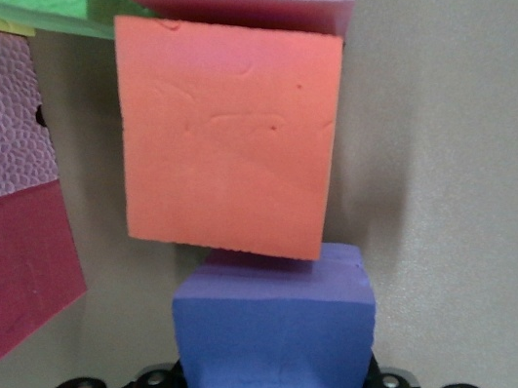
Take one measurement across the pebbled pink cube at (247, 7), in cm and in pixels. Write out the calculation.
Real size ≈ 5.4 cm
Endpoints: (148, 7), (352, 7)
Size in pixels = 352 - 148 = 204 px
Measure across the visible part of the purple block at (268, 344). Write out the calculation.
Real size ≈ 5.5 cm
Endpoints: (179, 344), (371, 344)
Size in pixels = 371 - 179 = 192 px
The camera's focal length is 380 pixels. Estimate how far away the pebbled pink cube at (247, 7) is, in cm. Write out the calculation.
Distance = focal length * real size / size in pixels = 380 * 5.4 / 204 = 10.1 cm
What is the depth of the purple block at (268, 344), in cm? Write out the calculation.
Distance = focal length * real size / size in pixels = 380 * 5.5 / 192 = 10.9 cm
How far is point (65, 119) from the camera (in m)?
0.163
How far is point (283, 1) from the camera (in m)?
0.091
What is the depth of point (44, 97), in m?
0.161
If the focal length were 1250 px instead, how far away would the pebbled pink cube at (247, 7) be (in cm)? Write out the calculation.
Distance = focal length * real size / size in pixels = 1250 * 5.4 / 204 = 33.1 cm
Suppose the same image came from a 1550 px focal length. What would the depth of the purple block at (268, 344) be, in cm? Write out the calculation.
Distance = focal length * real size / size in pixels = 1550 * 5.5 / 192 = 44.4 cm
